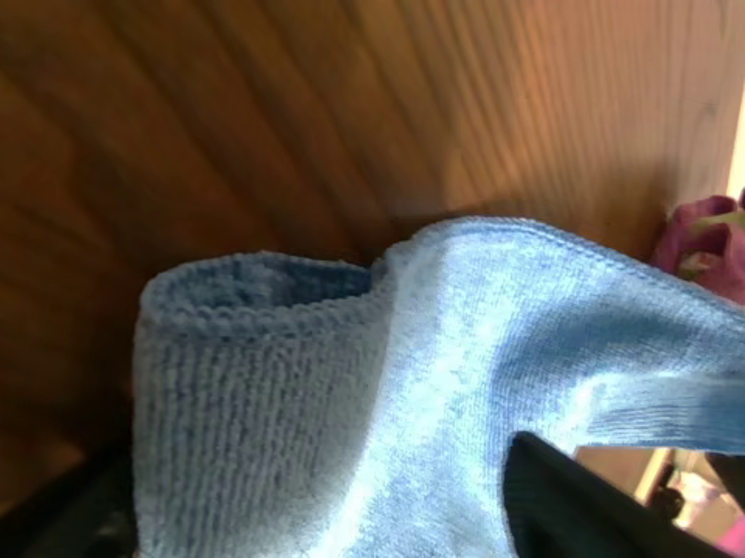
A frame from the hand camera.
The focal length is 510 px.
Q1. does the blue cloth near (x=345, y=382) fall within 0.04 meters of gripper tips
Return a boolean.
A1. true

